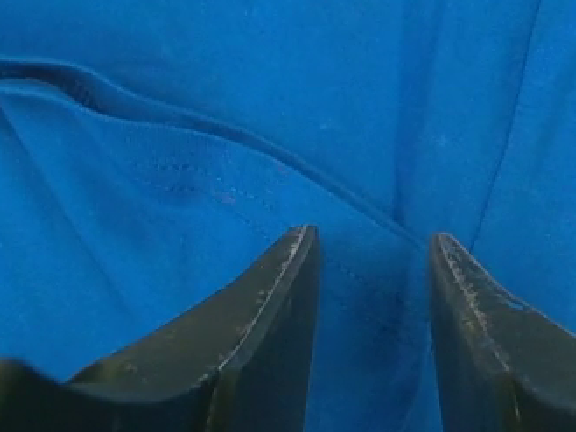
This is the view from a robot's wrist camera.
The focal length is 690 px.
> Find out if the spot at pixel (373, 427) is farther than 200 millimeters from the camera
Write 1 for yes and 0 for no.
0
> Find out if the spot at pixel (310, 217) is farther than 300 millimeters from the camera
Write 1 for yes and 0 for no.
0
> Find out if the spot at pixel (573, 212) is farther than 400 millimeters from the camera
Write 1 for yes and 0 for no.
0
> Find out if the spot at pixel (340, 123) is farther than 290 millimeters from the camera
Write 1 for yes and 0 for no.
0
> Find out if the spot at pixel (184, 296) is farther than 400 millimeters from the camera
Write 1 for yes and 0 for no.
0
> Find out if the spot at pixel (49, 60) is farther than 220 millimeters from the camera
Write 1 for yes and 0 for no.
0
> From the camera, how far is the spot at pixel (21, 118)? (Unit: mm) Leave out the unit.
184
